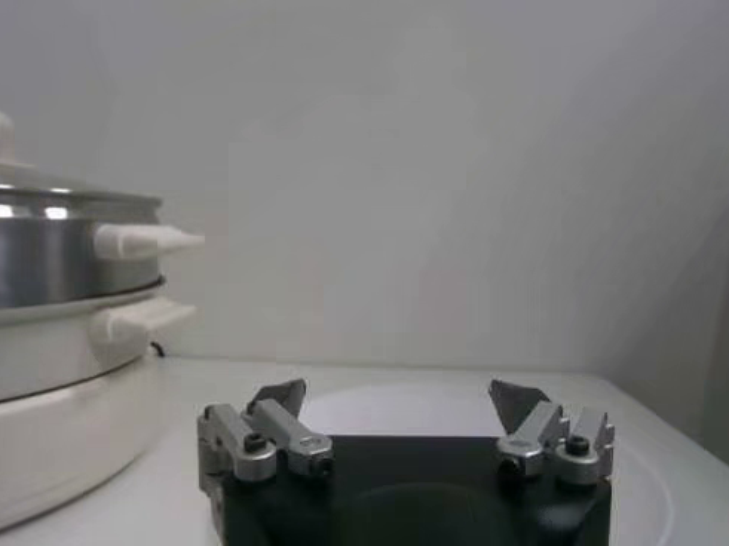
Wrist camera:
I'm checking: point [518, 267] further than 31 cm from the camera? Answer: yes
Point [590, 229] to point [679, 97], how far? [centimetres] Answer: 21.7 cm
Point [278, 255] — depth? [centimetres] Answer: 70.3 cm
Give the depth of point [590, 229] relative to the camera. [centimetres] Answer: 69.2 cm
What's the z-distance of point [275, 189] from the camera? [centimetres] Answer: 69.0 cm
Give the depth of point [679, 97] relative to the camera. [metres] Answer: 0.663 m
